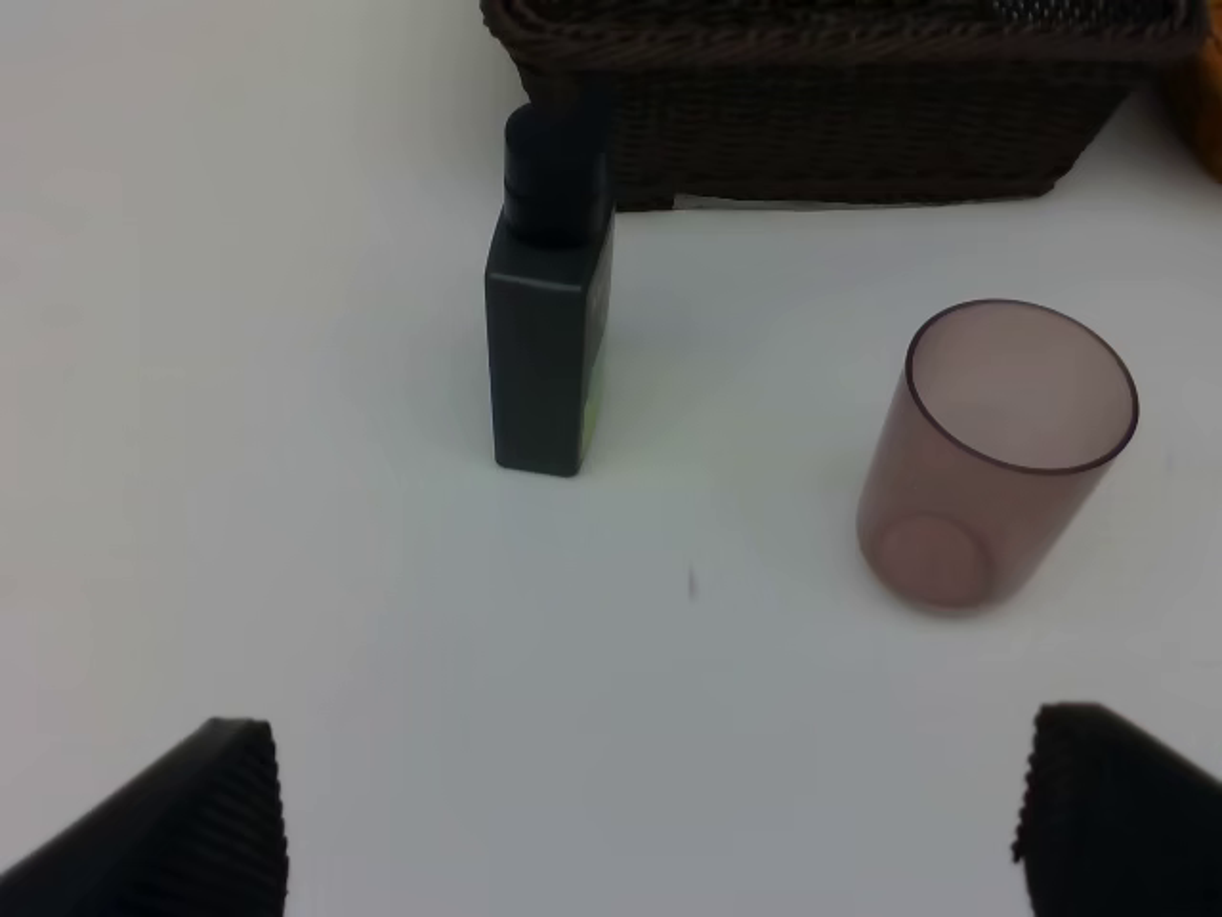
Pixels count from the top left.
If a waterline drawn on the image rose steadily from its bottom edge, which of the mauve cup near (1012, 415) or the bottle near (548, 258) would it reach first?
the mauve cup
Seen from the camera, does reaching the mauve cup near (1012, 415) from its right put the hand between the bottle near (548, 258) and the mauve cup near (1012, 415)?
no
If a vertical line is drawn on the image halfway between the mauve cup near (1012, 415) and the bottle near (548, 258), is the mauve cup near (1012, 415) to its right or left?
right
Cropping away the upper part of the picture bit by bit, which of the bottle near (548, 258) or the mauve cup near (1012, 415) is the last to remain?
the mauve cup
